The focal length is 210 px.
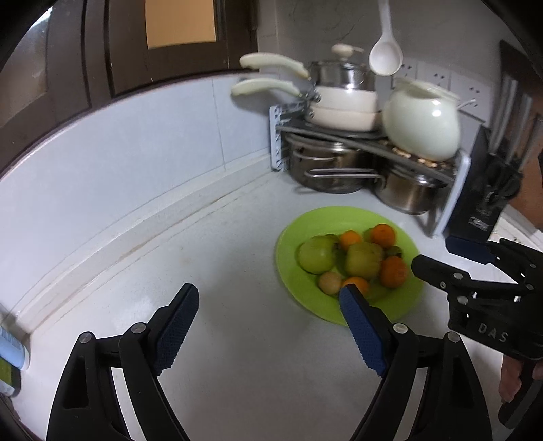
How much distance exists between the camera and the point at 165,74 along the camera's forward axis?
0.279 metres

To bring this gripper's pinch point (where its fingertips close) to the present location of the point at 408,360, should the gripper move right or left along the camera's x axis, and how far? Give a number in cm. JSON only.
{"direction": "right", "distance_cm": 4.8}

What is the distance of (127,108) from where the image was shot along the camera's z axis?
0.222m

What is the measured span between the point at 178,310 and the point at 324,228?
28.4cm

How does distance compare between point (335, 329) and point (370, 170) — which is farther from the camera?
point (370, 170)

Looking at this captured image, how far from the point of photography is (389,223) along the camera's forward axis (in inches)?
12.46

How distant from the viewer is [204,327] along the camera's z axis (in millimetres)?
223

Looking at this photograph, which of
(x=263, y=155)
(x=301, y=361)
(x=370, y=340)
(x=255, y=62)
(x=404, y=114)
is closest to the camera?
(x=370, y=340)

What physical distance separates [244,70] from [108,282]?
534 mm

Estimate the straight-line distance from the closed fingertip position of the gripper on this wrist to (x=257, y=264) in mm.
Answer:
166

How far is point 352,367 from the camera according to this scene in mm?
175

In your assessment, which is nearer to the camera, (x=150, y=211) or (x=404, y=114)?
(x=404, y=114)

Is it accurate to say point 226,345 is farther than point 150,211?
No

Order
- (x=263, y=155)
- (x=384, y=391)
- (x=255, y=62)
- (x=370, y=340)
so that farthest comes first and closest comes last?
(x=263, y=155), (x=255, y=62), (x=370, y=340), (x=384, y=391)

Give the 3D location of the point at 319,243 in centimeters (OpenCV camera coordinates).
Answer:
(6.1, 1.7, 25.0)

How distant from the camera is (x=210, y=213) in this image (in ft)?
1.296

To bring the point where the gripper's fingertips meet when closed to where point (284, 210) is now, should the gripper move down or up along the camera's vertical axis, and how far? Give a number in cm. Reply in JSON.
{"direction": "up", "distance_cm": 7.2}

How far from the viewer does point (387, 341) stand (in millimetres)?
63

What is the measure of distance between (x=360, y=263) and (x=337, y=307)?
0.059m

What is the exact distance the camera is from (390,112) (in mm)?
260

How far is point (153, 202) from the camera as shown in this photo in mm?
333

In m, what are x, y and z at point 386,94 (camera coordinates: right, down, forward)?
(0.289, -0.337, 0.374)

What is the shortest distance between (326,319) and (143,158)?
0.355 metres

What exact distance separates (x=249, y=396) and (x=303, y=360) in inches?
2.77

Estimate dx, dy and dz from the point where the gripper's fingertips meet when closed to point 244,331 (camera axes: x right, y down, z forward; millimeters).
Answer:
(-29, 82, 89)

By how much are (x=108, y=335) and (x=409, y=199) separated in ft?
1.849

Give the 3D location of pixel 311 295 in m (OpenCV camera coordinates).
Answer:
(0.049, 0.077, 0.234)
